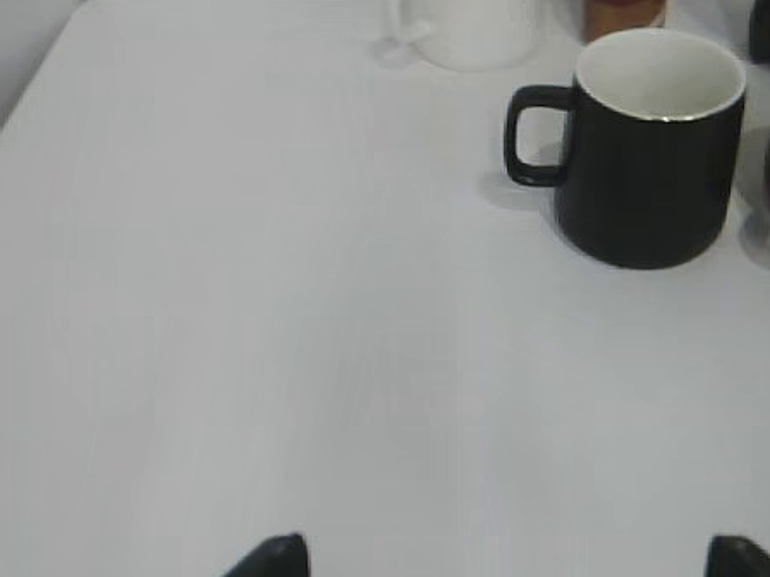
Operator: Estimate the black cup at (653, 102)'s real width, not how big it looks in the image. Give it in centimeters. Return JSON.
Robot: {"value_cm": 11.2}
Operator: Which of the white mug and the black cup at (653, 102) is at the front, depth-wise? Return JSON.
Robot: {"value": "black cup"}
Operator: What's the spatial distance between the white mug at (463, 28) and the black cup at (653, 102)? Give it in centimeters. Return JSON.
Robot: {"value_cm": 16.0}
